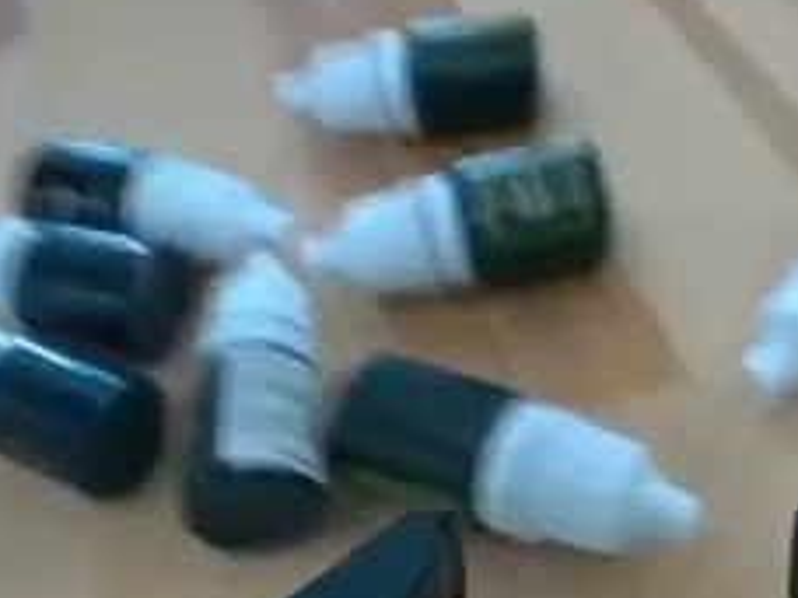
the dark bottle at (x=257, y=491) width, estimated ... 1.6 centimeters
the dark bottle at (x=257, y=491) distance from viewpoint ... 14.4 centimeters
